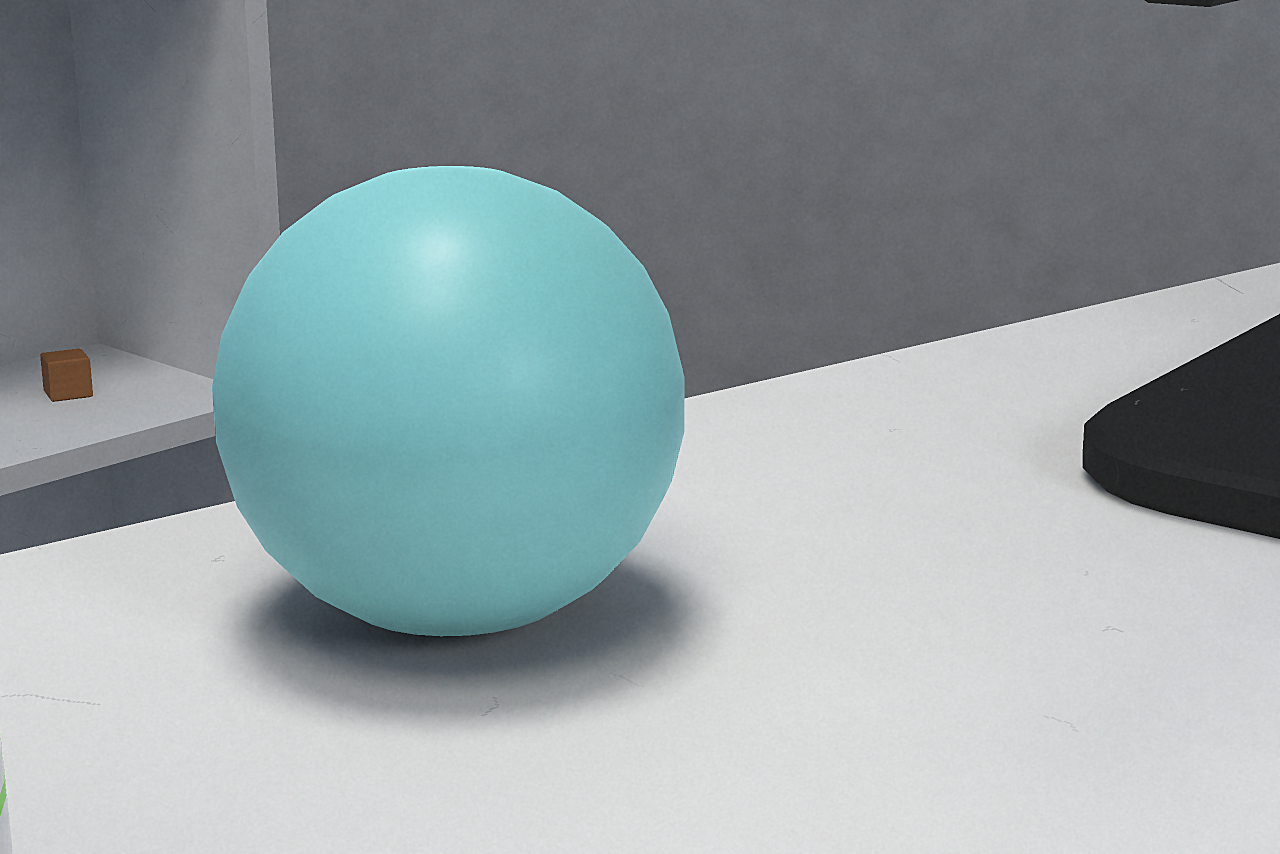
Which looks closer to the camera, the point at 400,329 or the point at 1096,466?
the point at 400,329

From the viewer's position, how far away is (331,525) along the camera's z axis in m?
0.29

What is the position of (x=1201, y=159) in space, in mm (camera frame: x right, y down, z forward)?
(730, -348, 2748)

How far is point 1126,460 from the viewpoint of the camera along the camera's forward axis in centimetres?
37.1

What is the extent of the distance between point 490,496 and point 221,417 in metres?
0.04

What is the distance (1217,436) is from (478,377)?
0.519ft

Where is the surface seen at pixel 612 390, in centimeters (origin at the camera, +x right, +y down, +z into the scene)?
(-0.4, -0.5, 29.1)

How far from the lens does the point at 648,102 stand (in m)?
2.70

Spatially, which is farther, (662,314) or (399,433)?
(662,314)

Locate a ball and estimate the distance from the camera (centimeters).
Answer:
(449, 401), 28.1 centimeters

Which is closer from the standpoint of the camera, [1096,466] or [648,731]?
[648,731]

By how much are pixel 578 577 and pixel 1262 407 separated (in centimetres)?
15.8

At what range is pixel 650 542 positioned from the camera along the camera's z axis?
357 mm

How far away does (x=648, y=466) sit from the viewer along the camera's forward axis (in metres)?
0.30

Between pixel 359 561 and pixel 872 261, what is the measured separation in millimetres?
2518

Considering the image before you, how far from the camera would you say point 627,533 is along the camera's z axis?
0.996 feet

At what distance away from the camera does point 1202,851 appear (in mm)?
256

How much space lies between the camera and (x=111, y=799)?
0.27 m
